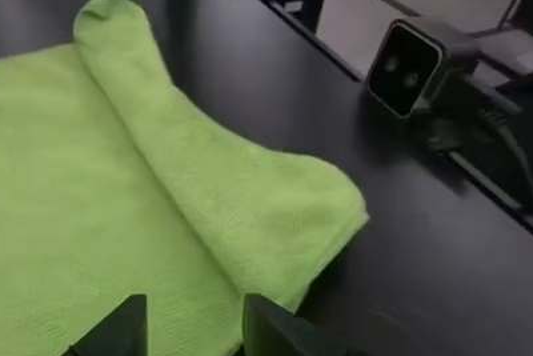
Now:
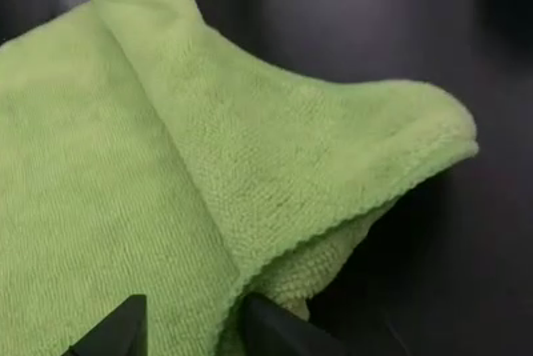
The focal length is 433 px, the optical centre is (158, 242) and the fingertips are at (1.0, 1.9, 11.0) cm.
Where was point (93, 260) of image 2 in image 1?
[79, 253]
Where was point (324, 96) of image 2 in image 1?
[263, 157]
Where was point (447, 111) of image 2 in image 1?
[347, 188]
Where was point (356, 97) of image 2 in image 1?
[285, 163]
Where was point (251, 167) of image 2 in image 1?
[219, 198]
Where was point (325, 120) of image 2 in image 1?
[268, 175]
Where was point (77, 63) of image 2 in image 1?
[60, 94]
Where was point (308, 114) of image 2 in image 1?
[255, 168]
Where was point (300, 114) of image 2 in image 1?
[250, 167]
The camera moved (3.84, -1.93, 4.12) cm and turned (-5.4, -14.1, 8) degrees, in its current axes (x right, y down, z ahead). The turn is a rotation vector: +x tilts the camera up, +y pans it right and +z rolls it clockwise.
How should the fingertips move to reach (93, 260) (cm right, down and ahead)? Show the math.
Same point in image 1: (79, 253)
Lens distortion: small
Corrected for the turn = (79, 253) rotated by (5.4, 14.1, -8) degrees = (186, 216)
Shift in x = 186 - 93 = 93 px
Pixels from centre = 186 - 158 = 28 px
Depth = (focal length * move right - pixels from centre * move ahead) / shift = (433 * 3.84 - 28 * 4.12) / 93 = (1662.72 - 115.36) / 93 = 1547.36 / 93 = 16.6 cm
Right of the camera = (x - centre x) * depth / focal length = (93 - 158) * 16.6 / 433 = -2.5 cm
Down from the camera = (y - centre y) * depth / focal length = (260 - 242) * 16.6 / 433 = 0.7 cm
Offset = (right, down, depth) - fingertips = (-2.5, 0.7, 16.6) - (1.0, 1.9, 11.0) = (-3.5, -1.2, 5.6) cm
Is that point where the fingertips would close? no
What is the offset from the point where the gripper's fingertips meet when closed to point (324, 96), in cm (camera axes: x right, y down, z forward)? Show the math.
Same point in image 1: (263, 157)
Lens distortion: small
Corrected for the turn = (263, 157) rotated by (5.4, 14.1, -8) degrees = (372, 80)
Shift in x = 372 - 324 = 48 px
Pixels from centre = 372 - 158 = 214 px
Depth = (focal length * move right - pixels from centre * move ahead) / shift = (433 * 3.84 - 214 * 4.12) / 48 = (1662.72 - 881.68) / 48 = 781.04 / 48 = 16.3 cm
Right of the camera = (x - centre x) * depth / focal length = (324 - 158) * 16.3 / 433 = 6.2 cm
Down from the camera = (y - centre y) * depth / focal length = (96 - 242) * 16.3 / 433 = -5.5 cm
Offset = (right, down, depth) - fingertips = (6.2, -5.5, 16.3) - (1.0, 1.9, 11.0) = (5.2, -7.4, 5.3) cm
Is that point where the fingertips would close? no
